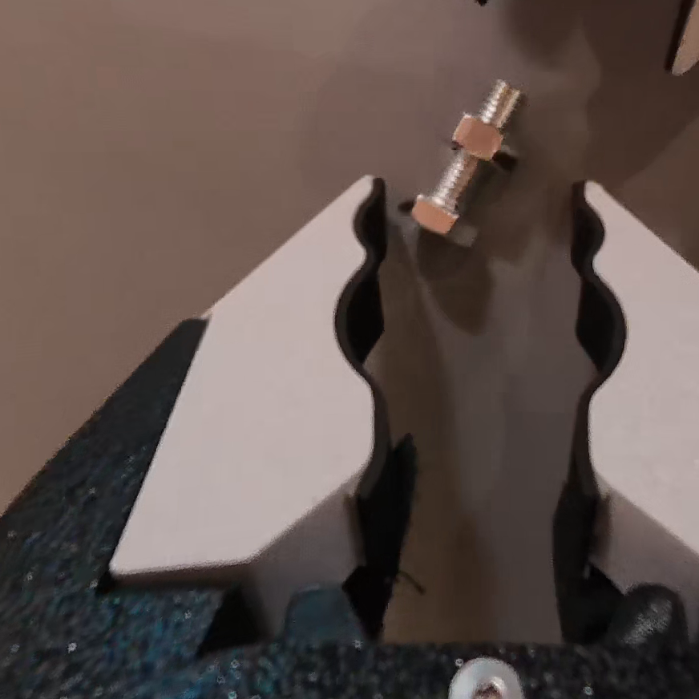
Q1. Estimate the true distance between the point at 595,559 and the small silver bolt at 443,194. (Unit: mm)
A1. 88 mm

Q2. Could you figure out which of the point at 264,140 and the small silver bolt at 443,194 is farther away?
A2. the point at 264,140

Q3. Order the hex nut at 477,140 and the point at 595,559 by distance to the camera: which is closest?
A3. the point at 595,559

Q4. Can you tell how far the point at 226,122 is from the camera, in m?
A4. 0.167 m

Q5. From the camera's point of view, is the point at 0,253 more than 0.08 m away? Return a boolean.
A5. true

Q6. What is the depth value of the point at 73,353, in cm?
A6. 18.5 cm

